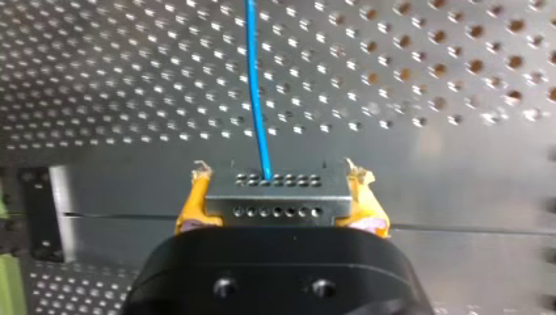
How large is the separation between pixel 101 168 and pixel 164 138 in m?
0.08

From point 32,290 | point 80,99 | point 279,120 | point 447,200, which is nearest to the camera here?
point 447,200

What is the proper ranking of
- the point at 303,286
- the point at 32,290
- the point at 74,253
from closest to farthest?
the point at 303,286 → the point at 74,253 → the point at 32,290

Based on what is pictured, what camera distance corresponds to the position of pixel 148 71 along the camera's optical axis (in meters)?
0.32

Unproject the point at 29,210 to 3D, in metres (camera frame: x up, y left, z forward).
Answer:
(-0.050, 0.255, 0.407)

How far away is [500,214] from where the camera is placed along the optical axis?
0.23 m

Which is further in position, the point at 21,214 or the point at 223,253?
the point at 21,214

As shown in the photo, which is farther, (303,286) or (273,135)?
(273,135)

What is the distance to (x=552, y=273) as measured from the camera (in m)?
0.23

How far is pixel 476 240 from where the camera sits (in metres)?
0.24

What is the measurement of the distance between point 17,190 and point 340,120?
35.5 cm

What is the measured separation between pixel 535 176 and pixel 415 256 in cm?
8.6

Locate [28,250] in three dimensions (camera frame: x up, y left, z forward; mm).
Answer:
(-94, 267, 423)

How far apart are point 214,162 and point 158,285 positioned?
0.788ft

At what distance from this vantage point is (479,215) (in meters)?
0.24

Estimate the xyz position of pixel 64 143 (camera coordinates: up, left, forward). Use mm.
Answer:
(18, 203, 377)

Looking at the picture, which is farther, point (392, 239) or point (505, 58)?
point (392, 239)

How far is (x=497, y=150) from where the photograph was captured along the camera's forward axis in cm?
23.1

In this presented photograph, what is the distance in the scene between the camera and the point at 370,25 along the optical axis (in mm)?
249

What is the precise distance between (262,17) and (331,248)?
230 millimetres

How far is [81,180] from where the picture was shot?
375 mm

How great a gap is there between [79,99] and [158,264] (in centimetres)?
32.8

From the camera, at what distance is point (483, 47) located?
226 millimetres
